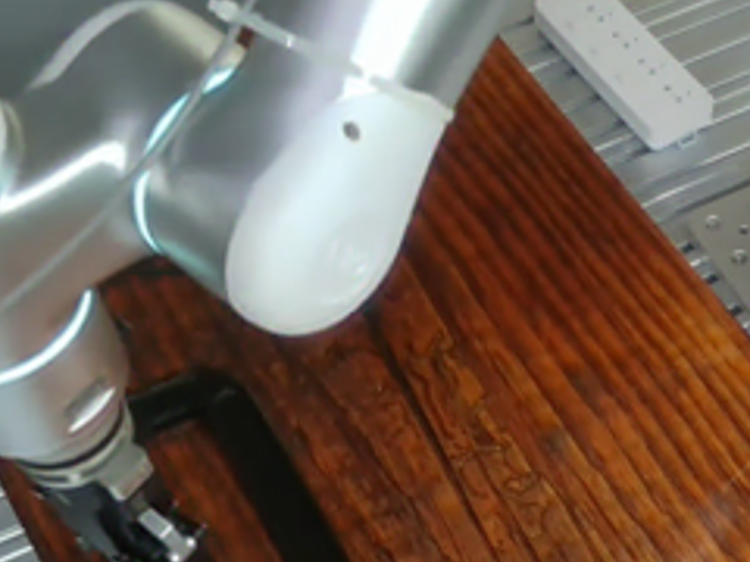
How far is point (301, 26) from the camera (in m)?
0.606
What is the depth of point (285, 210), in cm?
60.2
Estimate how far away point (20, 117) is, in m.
0.601
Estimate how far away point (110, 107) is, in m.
0.616
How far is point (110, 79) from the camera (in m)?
0.623
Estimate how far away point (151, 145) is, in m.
0.624
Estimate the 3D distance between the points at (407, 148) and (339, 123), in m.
0.035
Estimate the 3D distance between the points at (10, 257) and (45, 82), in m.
0.076
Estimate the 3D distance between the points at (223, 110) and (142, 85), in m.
0.039
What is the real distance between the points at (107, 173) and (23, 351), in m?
0.103
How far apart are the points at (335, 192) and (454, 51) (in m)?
0.079
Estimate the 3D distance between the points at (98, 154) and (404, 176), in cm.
13.1
